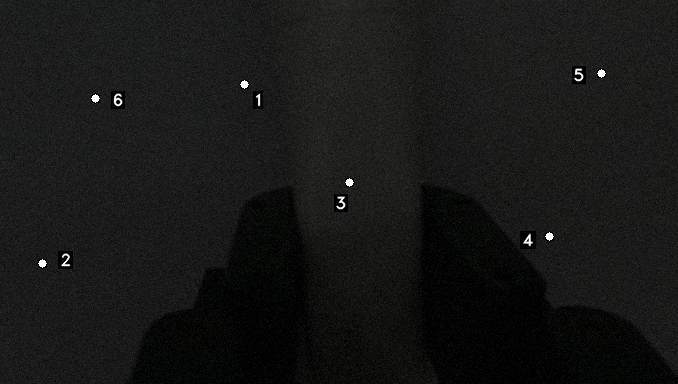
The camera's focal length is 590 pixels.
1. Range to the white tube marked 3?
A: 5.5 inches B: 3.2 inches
B
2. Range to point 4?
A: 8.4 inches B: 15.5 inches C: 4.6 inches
C
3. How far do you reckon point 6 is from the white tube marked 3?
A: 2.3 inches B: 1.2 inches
A
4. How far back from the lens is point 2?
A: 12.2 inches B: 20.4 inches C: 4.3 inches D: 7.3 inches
C
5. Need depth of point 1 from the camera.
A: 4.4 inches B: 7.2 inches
A
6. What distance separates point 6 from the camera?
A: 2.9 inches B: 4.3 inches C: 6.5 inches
B
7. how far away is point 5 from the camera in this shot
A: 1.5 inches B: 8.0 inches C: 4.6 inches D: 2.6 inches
C
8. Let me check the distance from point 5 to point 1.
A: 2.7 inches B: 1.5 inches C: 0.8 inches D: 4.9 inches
A
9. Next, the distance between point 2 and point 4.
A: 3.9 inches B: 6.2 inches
A
